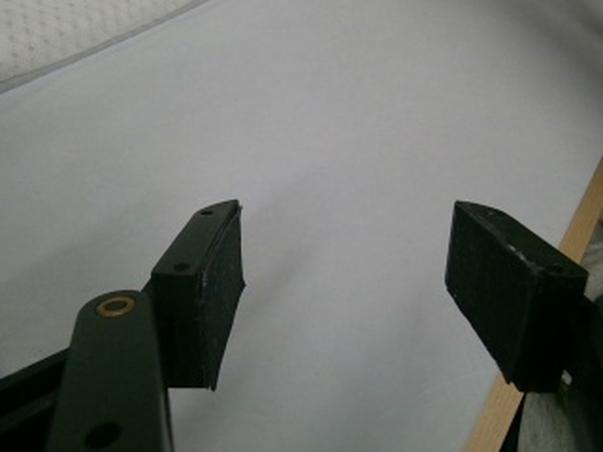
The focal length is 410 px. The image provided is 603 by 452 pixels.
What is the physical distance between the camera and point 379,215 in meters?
0.181

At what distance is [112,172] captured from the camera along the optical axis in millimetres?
151

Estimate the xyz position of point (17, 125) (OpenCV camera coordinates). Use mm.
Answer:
(-102, -36, 147)

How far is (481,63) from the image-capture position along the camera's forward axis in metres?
0.247

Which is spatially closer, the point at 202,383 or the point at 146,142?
the point at 202,383

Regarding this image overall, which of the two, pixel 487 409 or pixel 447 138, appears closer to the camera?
pixel 487 409

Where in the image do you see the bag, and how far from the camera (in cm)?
(19, 36), 16.0 cm

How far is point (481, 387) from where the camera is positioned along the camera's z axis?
16.6cm

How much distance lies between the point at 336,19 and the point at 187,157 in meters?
0.121

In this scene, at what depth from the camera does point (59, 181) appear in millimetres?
143

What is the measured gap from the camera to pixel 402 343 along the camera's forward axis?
0.530 ft

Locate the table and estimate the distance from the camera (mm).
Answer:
(355, 138), 194 mm

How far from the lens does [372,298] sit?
0.165 metres

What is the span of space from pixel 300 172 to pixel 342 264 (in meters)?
0.044

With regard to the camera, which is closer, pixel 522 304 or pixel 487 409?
pixel 522 304

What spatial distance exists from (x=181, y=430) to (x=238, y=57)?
0.512 ft

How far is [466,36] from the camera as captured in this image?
0.830ft

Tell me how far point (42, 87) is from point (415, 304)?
0.170 m

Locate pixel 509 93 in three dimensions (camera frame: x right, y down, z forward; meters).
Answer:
(0.126, -0.080, 0.245)
